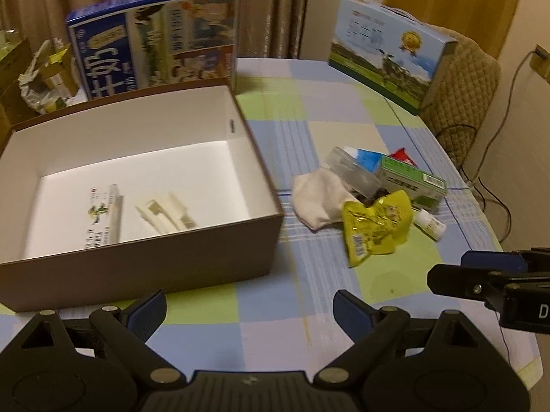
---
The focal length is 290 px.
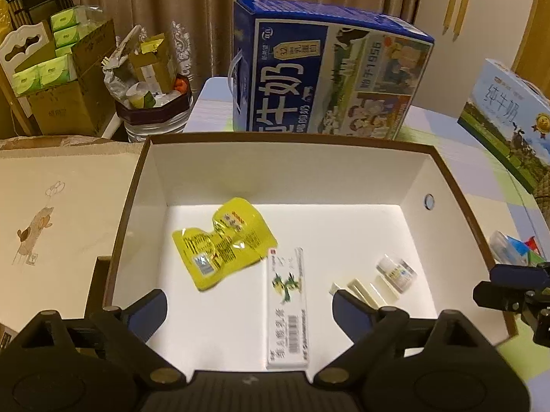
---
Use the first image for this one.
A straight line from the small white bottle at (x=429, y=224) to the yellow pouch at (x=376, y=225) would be 10.6 cm long.
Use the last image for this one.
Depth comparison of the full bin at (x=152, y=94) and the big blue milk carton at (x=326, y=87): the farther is the full bin.
